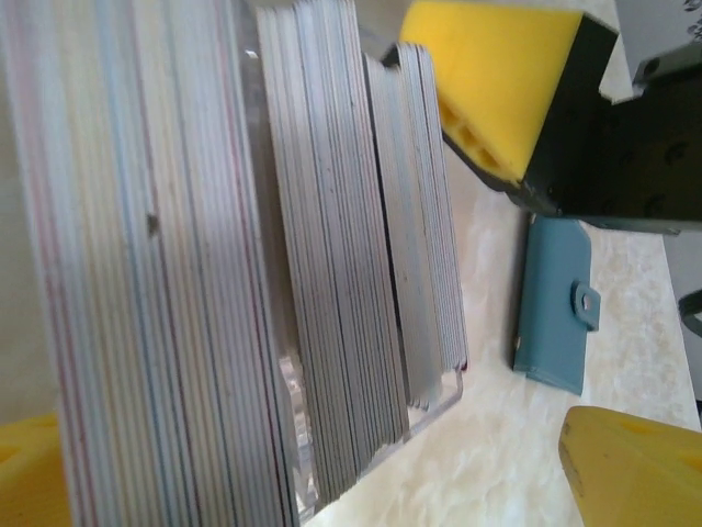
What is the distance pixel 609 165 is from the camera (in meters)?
0.138

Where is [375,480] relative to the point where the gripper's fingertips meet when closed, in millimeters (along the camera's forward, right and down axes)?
(72, 12, 48)

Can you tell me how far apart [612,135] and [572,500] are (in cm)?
23.6

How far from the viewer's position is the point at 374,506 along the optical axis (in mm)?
164

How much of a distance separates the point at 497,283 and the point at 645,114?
11.5cm

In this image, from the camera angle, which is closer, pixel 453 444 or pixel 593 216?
pixel 593 216

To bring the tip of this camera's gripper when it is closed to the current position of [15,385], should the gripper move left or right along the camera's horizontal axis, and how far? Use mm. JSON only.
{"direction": "left", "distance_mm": 76}

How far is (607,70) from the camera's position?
372 millimetres

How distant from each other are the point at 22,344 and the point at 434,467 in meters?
0.161

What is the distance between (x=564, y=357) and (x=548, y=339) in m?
0.021

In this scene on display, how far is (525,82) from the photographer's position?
13.8cm

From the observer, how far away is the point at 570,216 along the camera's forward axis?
0.148 meters

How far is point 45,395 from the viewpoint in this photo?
10.1 centimetres

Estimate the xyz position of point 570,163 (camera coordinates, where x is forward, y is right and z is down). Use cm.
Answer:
(14.8, 7.8, -3.6)

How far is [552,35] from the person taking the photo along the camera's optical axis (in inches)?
5.39

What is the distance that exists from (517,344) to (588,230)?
0.141 meters

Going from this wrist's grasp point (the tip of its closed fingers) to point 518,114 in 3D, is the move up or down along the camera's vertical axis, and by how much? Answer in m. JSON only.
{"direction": "up", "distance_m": 0.084}

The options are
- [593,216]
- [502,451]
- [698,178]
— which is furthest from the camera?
[502,451]

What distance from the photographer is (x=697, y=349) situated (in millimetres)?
504

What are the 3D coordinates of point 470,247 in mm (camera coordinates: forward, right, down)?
(217, 64, -10)

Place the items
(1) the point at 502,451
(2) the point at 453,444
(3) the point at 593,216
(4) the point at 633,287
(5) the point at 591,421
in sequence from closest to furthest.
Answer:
(5) the point at 591,421
(3) the point at 593,216
(2) the point at 453,444
(1) the point at 502,451
(4) the point at 633,287

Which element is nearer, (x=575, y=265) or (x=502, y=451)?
(x=502, y=451)

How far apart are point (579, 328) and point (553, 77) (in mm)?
167

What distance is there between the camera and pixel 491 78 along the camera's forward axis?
0.442 feet

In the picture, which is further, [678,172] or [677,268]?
[677,268]

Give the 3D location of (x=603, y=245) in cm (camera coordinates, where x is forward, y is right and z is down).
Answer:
(33.4, 20.3, -1.7)

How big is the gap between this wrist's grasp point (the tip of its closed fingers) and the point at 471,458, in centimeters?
13.9
